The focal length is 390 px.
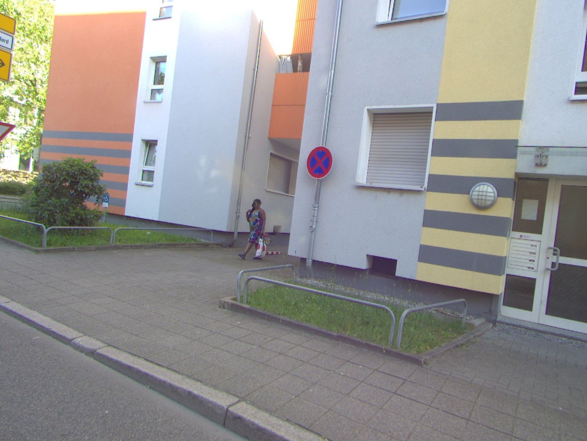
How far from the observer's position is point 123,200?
565 inches

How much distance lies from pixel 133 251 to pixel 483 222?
310 inches

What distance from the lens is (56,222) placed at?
9.67 metres

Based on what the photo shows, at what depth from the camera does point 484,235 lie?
5.60 metres

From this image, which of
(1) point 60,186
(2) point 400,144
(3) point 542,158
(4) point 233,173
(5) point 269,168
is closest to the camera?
(3) point 542,158

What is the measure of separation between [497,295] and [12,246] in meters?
9.68

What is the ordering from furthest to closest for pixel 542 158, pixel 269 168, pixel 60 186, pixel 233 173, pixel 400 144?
pixel 269 168 → pixel 233 173 → pixel 60 186 → pixel 400 144 → pixel 542 158

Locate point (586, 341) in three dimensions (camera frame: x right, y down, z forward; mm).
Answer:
(3951, 1573, 4915)

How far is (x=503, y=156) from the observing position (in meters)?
5.53

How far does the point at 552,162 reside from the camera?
205 inches

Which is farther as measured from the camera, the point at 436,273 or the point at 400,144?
the point at 400,144

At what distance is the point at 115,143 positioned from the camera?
14.7m

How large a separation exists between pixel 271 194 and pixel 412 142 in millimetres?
7882

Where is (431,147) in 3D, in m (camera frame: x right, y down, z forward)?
(2.25, -1.14, 6.16)

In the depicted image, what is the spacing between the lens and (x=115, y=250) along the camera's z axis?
9.54m

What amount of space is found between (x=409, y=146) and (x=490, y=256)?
2.27 m

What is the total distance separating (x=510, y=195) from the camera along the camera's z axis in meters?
5.44

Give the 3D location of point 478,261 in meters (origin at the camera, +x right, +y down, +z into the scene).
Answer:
(2.81, 0.60, 5.64)

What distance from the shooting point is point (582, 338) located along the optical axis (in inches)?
193

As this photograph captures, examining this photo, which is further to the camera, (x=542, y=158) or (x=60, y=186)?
(x=60, y=186)

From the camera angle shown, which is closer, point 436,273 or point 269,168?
point 436,273

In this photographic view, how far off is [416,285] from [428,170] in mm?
1841

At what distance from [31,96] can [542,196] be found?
130 ft
